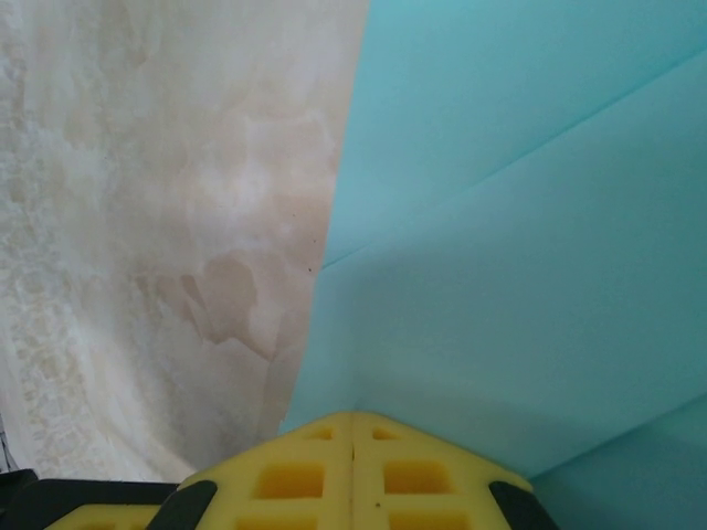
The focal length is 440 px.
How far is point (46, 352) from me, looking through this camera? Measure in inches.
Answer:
10.8 inches
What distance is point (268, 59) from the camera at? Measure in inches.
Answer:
3.5 inches
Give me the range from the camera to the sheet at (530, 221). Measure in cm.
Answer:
6.0 centimetres
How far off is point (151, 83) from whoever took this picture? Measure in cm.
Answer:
12.3 centimetres
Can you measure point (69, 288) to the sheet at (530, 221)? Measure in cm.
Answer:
23.0 centimetres
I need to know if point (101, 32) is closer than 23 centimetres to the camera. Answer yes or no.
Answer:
yes
